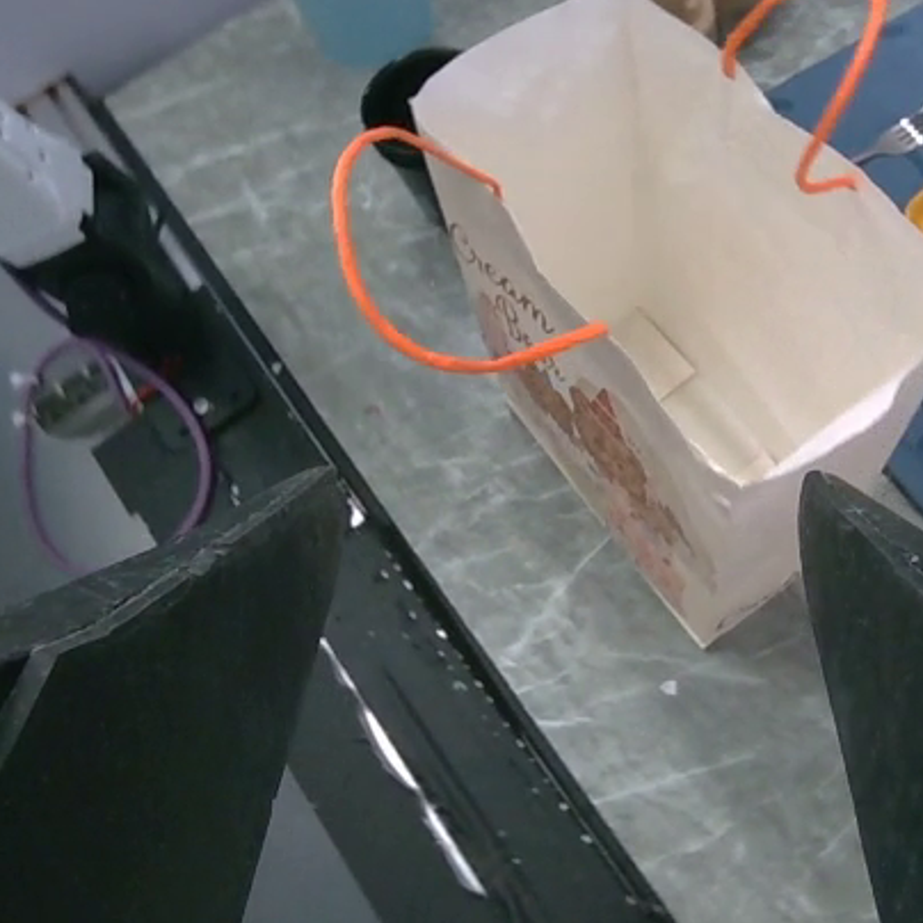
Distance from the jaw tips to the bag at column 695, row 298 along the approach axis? 29.4 centimeters
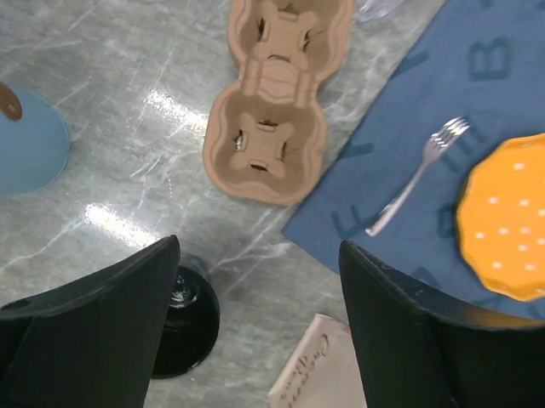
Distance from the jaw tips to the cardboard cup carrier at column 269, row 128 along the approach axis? 18.9 centimeters
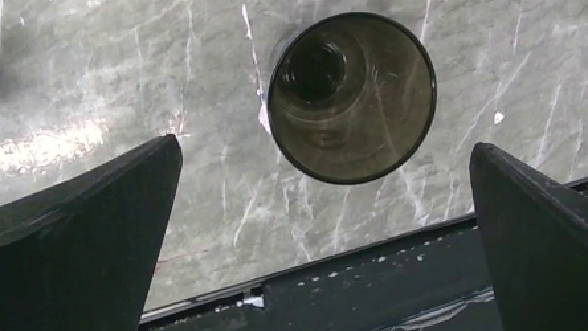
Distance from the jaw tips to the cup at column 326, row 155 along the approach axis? 7.4 centimeters
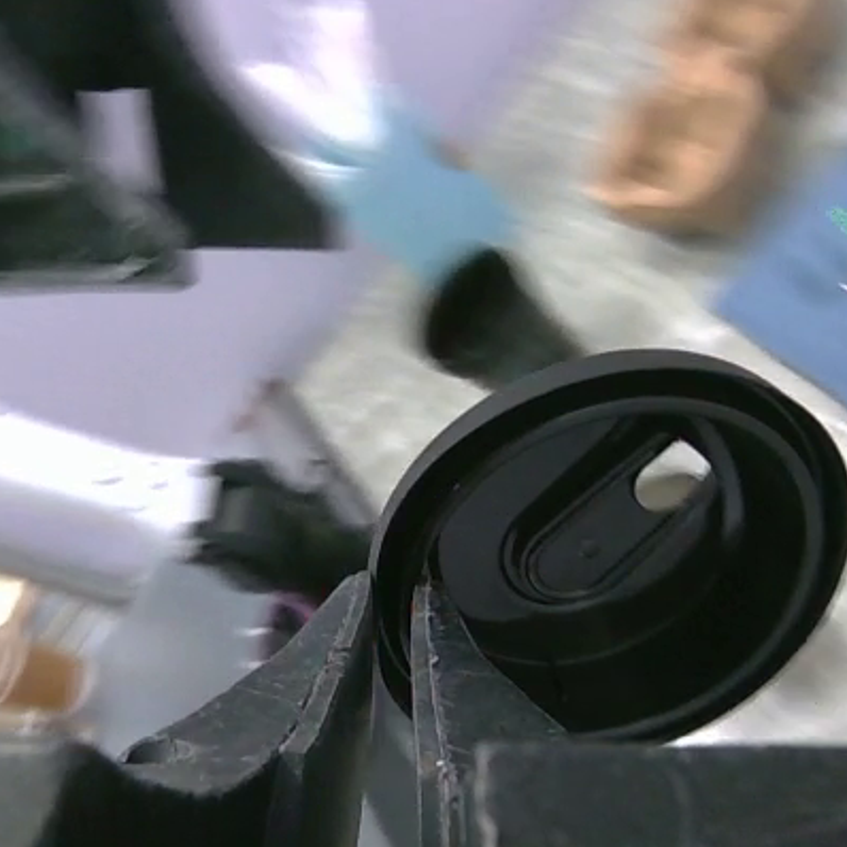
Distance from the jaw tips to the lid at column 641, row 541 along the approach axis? 1.8 centimeters
